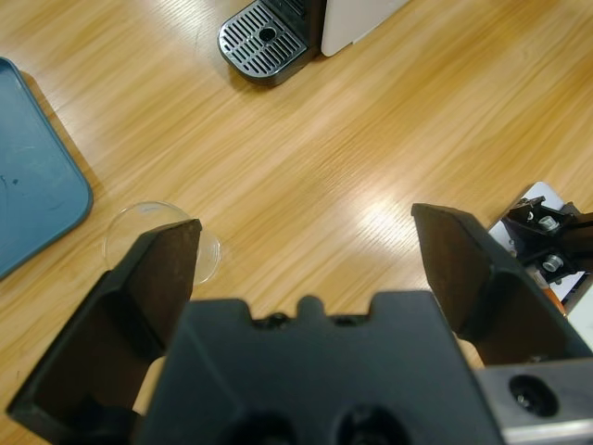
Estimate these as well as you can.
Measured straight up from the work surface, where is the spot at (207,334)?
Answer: Roughly 24.3 centimetres.
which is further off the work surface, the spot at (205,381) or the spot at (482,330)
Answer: The spot at (205,381).
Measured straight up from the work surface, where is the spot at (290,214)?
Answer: Roughly 0.0 centimetres.
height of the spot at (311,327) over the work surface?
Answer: Roughly 24.3 centimetres.
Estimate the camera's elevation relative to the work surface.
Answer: Roughly 29.7 centimetres.
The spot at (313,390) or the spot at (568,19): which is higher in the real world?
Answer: The spot at (313,390).
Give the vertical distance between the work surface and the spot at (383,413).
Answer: Roughly 25.4 centimetres.
